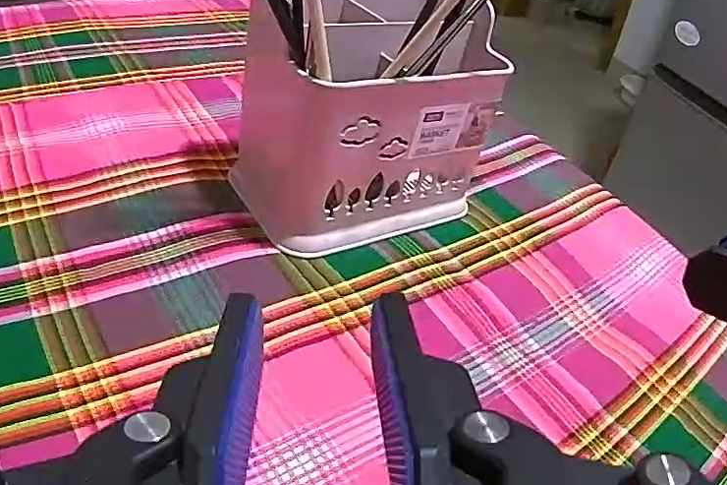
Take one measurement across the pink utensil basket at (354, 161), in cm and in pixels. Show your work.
Real size: about 15.4 cm
Edges: (242, 102), (487, 127)
Apparent size = sqrt((487 - 242)^2 + (127 - 102)^2) = 246 px
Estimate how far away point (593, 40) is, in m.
3.461
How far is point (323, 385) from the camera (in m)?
0.272
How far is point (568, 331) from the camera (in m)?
0.333
